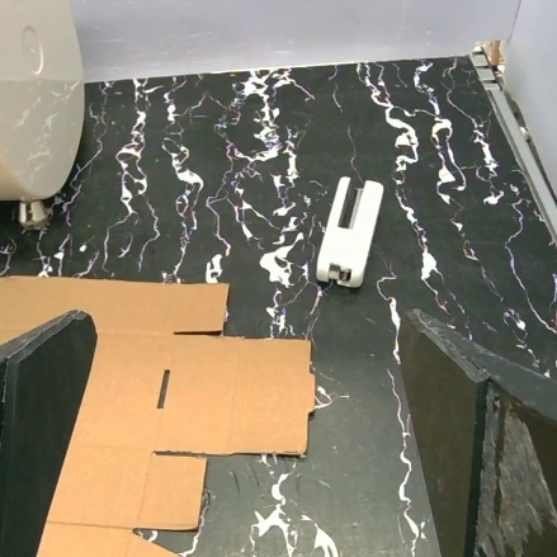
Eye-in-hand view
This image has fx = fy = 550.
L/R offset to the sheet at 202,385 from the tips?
41 mm left.

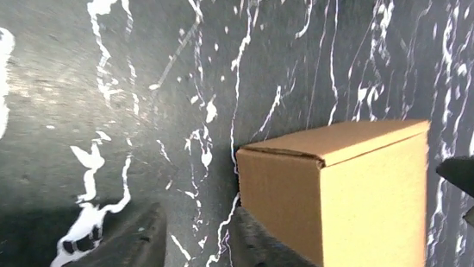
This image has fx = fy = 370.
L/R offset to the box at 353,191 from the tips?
69 mm right.

